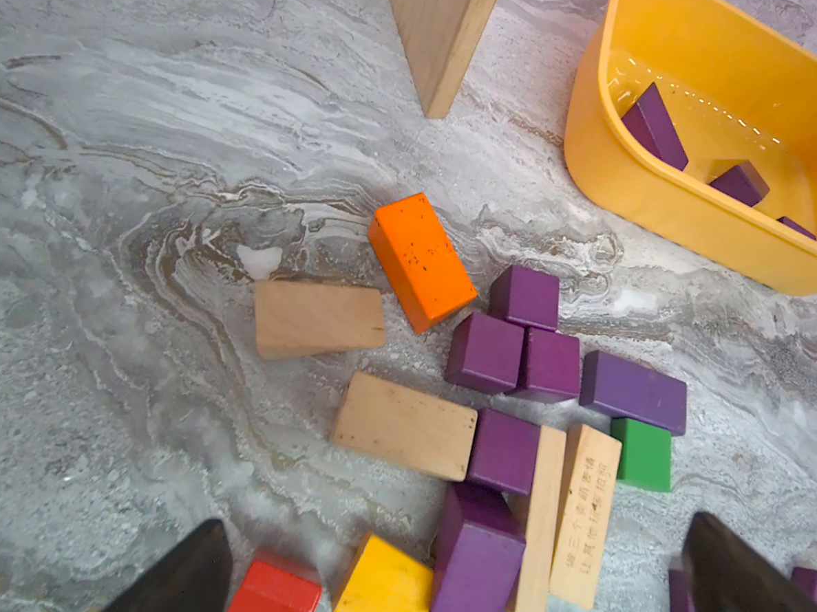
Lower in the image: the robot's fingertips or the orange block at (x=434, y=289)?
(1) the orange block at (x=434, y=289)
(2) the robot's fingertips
(2) the robot's fingertips
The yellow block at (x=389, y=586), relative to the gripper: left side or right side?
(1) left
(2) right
(1) left
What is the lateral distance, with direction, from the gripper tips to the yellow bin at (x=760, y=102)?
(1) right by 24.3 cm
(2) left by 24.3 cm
(1) right by 24.3 cm
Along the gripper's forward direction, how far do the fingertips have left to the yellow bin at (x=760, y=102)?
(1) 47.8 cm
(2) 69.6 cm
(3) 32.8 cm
(3) 32.8 cm
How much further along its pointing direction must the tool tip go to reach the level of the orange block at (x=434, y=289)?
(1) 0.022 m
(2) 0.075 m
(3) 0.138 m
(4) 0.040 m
(3) 0.138 m
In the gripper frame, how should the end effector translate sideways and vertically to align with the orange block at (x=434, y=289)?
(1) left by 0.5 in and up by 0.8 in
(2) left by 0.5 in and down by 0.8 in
(2) left by 0.5 in and down by 0.8 in
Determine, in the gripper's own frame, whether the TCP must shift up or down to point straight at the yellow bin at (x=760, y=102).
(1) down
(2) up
(2) up
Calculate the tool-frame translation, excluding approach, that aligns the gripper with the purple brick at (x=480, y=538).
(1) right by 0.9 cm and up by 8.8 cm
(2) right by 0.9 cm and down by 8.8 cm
(2) right by 0.9 cm and down by 8.8 cm
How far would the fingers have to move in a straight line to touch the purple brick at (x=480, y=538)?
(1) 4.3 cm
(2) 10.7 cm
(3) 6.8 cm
(2) 10.7 cm
